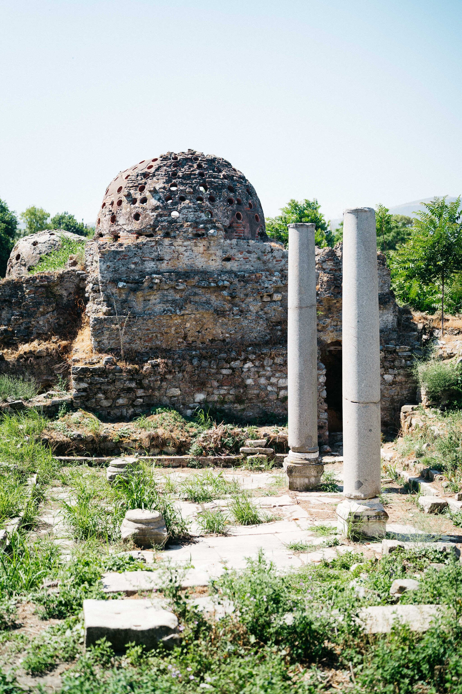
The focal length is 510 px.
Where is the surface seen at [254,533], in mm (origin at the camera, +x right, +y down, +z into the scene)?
(308, 2407, 6656)

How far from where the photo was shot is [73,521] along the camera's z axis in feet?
20.4

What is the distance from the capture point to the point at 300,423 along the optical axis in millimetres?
8672

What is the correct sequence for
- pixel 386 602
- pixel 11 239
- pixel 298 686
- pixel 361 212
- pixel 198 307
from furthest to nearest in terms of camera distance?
pixel 11 239 > pixel 198 307 > pixel 361 212 > pixel 386 602 > pixel 298 686

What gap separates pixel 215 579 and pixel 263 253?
397 inches

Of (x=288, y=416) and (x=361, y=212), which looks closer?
(x=361, y=212)

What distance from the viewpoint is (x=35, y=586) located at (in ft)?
15.3

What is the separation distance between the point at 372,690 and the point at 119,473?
18.2ft

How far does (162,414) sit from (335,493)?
14.9 ft

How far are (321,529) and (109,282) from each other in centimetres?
840

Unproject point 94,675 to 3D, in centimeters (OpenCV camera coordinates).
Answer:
(-89, 214, 336)

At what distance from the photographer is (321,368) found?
12.4 m

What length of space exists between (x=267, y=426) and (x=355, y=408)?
18.1 feet

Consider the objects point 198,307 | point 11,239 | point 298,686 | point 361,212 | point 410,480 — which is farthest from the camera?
point 11,239

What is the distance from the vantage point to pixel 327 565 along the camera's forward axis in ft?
17.5

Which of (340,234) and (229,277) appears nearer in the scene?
(229,277)

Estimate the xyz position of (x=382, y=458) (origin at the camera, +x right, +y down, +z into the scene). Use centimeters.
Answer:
(317, 233, 1075)

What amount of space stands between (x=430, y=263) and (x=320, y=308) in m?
2.93

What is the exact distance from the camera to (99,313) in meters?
12.7

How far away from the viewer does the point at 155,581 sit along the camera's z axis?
4527 mm

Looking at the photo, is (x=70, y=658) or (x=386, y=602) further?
(x=386, y=602)

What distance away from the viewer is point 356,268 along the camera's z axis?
249 inches

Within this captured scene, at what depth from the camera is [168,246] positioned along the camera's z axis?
43.0 ft
